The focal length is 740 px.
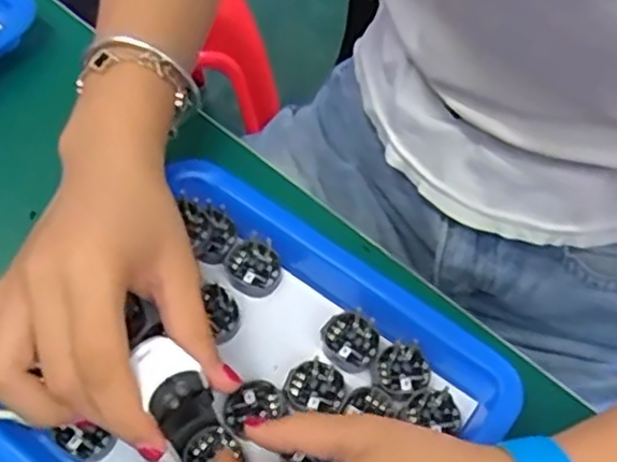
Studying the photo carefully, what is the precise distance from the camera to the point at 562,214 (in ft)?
1.392

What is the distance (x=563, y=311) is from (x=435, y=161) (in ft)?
0.416

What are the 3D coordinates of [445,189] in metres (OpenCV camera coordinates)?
(0.082, -0.025, 0.440)

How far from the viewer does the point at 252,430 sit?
1.016 feet

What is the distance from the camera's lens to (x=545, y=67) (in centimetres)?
31.7

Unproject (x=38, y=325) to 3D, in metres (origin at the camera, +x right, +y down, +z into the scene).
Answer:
(-0.103, 0.036, 0.285)

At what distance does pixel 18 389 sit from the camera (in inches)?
11.21

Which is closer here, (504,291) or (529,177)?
(529,177)

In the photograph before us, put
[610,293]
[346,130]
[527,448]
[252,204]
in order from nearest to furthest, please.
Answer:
[527,448]
[252,204]
[610,293]
[346,130]

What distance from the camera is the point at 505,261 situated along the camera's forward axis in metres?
0.465

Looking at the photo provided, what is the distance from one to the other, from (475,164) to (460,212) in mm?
29

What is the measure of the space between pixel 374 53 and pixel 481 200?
5.36 inches

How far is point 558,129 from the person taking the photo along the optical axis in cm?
37.0

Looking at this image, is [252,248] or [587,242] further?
[587,242]

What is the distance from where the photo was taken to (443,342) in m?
0.367

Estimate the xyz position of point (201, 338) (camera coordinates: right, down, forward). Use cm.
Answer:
(-4.4, 4.5, 30.6)

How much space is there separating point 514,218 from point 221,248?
170 millimetres

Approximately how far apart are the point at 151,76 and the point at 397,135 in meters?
0.169

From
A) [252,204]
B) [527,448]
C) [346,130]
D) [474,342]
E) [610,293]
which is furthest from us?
[346,130]

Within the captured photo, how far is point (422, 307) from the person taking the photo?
1.245ft

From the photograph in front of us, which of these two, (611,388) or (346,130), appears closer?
(611,388)

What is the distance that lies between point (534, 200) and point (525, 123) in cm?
5.6

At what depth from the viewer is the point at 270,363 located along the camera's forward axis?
366 mm
